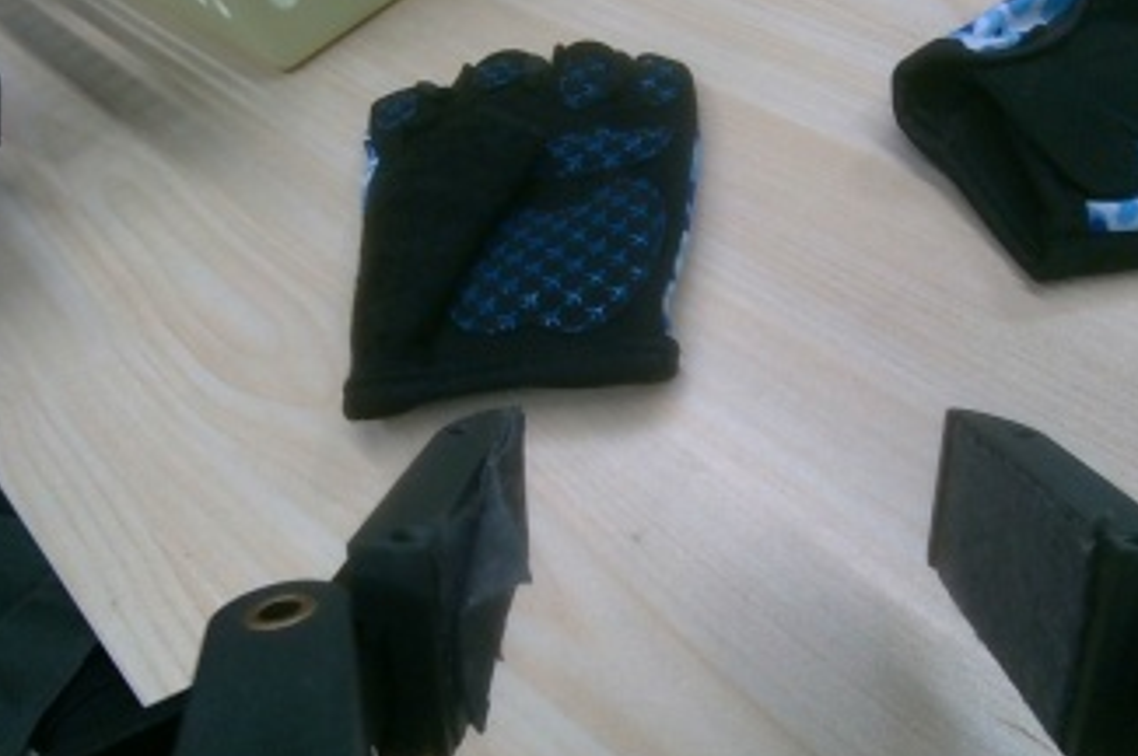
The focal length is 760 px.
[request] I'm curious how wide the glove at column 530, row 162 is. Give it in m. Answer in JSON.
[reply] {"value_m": 0.075}
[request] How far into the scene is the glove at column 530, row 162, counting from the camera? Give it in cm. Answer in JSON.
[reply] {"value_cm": 18.7}
